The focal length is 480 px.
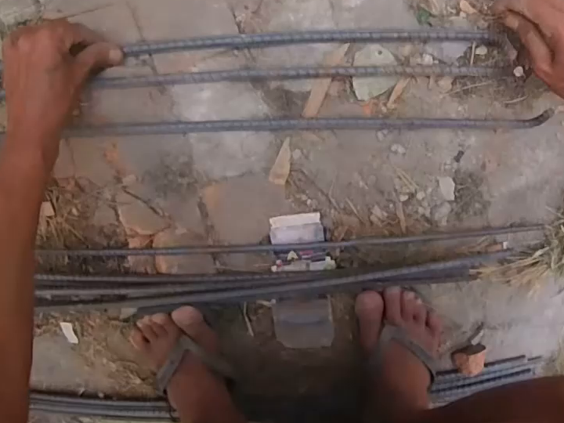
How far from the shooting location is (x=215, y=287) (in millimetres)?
539

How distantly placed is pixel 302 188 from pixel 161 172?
6.28 inches

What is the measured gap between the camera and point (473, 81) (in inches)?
19.13

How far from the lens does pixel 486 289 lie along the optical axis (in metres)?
0.596

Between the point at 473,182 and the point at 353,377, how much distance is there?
0.958ft

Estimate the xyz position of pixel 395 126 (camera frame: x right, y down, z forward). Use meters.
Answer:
(0.123, -0.092, 0.508)

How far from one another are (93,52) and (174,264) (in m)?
0.253

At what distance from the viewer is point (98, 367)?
24.72 inches

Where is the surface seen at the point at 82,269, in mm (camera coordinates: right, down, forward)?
(-255, 77, 573)

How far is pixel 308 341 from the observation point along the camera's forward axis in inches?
23.39

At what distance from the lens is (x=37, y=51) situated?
1.271 feet

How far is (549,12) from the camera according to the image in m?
0.366

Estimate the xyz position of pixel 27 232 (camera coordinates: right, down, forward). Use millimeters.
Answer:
(-213, 22, 360)

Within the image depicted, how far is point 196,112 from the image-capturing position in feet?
1.631

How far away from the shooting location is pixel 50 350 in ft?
1.992

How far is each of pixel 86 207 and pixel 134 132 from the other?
0.114 m
